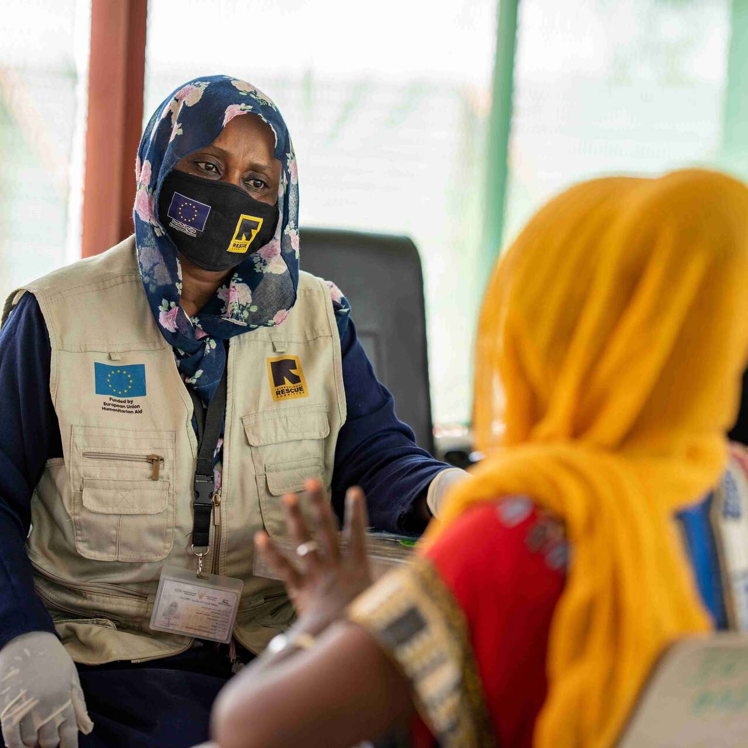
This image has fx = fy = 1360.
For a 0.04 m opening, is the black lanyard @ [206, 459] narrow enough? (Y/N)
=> Y
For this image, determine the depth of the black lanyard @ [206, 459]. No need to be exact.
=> Roughly 165 cm.
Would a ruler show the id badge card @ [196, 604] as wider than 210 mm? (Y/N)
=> N
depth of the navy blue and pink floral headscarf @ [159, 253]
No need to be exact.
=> 167 cm from the camera.
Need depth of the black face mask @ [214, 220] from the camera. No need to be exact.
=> Maybe 167 cm.
